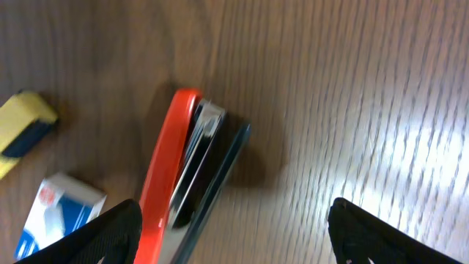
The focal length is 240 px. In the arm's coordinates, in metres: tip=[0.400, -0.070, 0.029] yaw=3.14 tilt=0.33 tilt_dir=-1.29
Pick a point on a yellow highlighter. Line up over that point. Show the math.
Yellow highlighter: at (28, 116)
Going straight down, the gripper lands at: (239, 185)
Gap right in the picture ≈ -0.108 m
Gap up in the picture ≈ 0.038 m
Picture right, in the arm's axes = (cos(yaw), sin(yaw)) = (cos(3.14), sin(3.14)) = (-1.000, 0.002)
Picture up, in the arm's axes = (-sin(yaw), cos(yaw)) = (-0.002, -1.000)
Move = gap right × picture right + gap up × picture up = -0.108 × (-1.000, 0.002) + 0.038 × (-0.002, -1.000) = (0.108, -0.038) m
New position = tip + move = (0.400, -0.070) + (0.108, -0.038) = (0.508, -0.108) m
Distance to move = √(0.108² + (-0.038)²) = 0.114 m
Already lined up (within 0.02 m)? 0.114 ≥ 0.02, so no
